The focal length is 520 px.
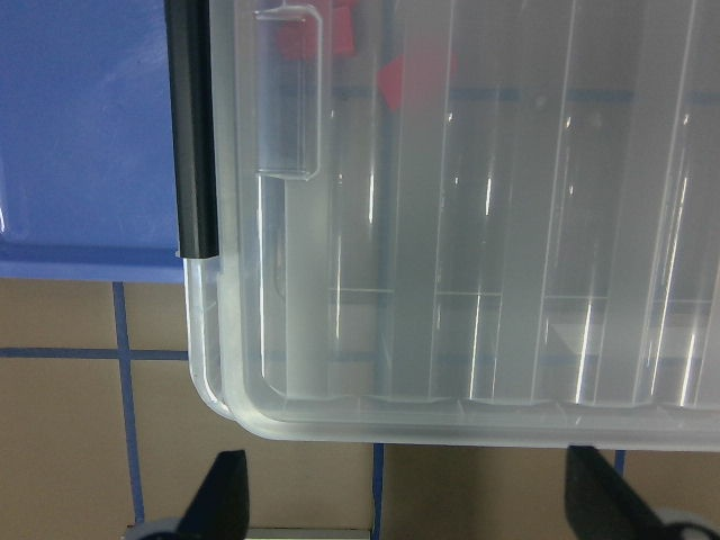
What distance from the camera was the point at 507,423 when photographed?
27.5 cm

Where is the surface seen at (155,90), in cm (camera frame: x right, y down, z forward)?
(-17.1, -14.6, 42.6)

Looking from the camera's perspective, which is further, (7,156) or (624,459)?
(624,459)

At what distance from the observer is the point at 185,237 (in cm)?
25.9

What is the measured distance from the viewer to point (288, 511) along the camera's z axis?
527 mm

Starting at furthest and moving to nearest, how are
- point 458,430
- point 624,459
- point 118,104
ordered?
point 624,459
point 118,104
point 458,430

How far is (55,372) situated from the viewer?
488 millimetres

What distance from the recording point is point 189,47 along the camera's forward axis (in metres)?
0.238

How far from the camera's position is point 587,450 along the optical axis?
0.138 metres

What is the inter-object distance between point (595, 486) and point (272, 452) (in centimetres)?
43.1

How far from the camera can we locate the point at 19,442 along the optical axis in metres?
0.506

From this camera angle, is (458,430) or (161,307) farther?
(161,307)

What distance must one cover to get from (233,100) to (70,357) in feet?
1.163

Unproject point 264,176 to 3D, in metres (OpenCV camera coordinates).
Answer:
(-0.052, -0.048, 0.271)

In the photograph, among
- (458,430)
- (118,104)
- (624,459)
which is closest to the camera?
(458,430)

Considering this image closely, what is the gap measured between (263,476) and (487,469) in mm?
223

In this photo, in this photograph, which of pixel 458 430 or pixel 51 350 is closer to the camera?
pixel 458 430

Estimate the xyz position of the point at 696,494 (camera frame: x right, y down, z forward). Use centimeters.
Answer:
(33.9, 23.0, 52.8)

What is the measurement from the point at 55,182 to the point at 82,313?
11.8cm

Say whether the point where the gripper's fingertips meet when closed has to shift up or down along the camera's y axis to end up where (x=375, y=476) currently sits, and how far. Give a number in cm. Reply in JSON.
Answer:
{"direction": "down", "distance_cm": 14.8}

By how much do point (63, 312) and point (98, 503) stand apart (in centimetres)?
20.4

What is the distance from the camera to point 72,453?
0.510m

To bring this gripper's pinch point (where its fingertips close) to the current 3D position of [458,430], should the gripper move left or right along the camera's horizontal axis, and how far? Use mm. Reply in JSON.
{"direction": "right", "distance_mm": 38}

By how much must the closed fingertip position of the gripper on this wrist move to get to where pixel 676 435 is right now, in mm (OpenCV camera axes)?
(152, 29, 111)

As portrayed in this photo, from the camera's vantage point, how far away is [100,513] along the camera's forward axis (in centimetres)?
52.6

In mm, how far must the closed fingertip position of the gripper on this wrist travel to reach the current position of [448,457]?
382

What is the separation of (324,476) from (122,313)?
249 millimetres
